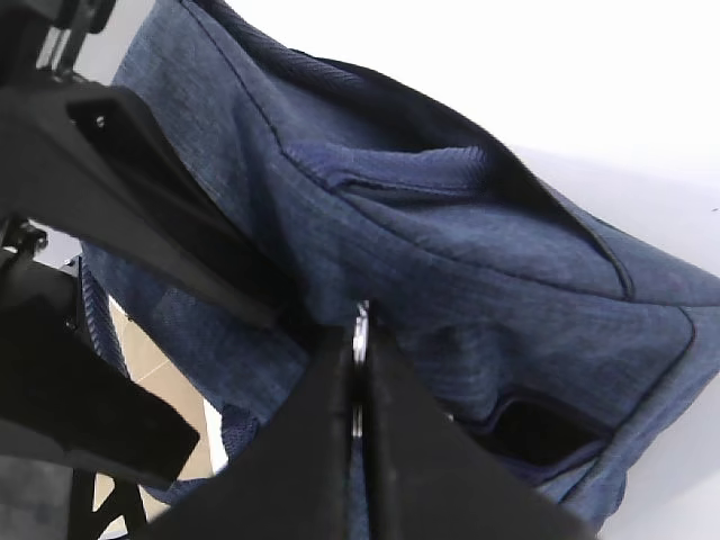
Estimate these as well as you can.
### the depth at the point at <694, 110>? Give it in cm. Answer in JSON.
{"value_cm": 29.3}

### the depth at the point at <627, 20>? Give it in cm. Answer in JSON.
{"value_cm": 34.2}

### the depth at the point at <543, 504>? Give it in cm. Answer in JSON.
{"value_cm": 6.1}

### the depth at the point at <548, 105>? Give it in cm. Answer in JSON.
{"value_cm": 34.5}

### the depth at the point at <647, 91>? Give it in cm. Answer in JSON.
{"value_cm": 31.3}

